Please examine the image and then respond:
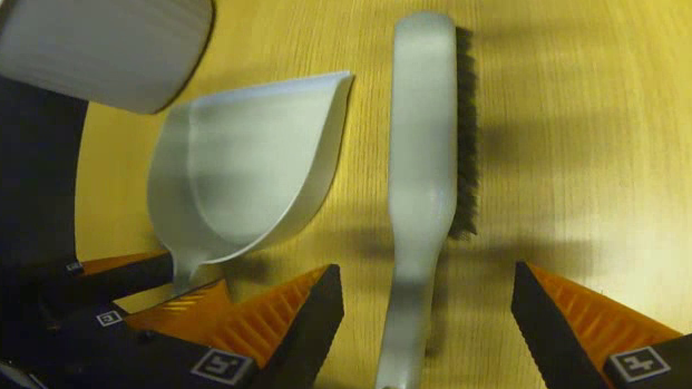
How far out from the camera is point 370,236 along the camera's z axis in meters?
0.233

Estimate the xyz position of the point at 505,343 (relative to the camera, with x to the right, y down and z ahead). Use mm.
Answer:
(93, 112, 192)

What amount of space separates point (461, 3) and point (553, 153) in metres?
0.139

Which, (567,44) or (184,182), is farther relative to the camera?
(184,182)

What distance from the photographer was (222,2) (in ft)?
1.070

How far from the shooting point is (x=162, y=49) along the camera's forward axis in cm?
28.2

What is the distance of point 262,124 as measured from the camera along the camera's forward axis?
278mm

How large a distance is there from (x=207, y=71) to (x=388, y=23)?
19.1cm

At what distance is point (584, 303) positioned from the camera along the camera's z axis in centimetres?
10.1

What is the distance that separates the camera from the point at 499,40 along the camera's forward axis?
200 millimetres

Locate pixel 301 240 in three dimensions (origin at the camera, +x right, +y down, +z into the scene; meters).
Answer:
(-0.033, 0.038, 0.260)

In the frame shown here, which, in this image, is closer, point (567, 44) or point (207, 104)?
point (567, 44)

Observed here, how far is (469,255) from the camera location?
0.673 ft

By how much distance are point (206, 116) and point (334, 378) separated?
0.272m

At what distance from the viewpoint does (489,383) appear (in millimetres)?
193

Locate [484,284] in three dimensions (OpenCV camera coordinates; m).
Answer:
(0.081, 0.065, 0.200)

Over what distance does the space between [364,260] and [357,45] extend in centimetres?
17.7

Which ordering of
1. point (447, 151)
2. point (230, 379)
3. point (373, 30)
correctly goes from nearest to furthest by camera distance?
point (230, 379) < point (447, 151) < point (373, 30)

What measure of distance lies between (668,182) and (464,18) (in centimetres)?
18.8

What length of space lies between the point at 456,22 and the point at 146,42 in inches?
10.62

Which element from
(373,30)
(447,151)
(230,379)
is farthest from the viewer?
(373,30)

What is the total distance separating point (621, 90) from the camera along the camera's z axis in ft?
0.535

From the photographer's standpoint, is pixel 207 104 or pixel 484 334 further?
pixel 207 104
